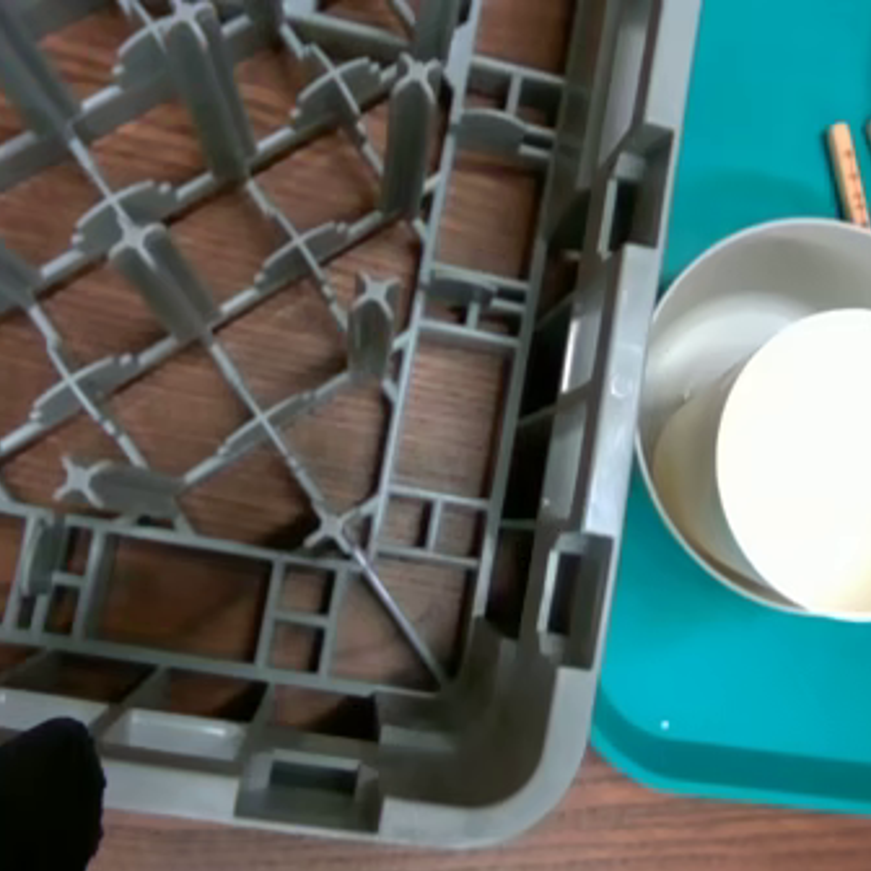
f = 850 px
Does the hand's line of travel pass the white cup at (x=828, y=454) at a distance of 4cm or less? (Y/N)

N

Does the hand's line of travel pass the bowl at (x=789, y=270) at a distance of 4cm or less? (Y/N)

N

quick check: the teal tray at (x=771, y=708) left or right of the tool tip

Right

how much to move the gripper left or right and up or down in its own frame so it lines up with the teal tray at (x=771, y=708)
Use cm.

Right: 9.2cm, then down: 13.0cm

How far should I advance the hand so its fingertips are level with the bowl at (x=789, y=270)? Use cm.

About 19.6cm

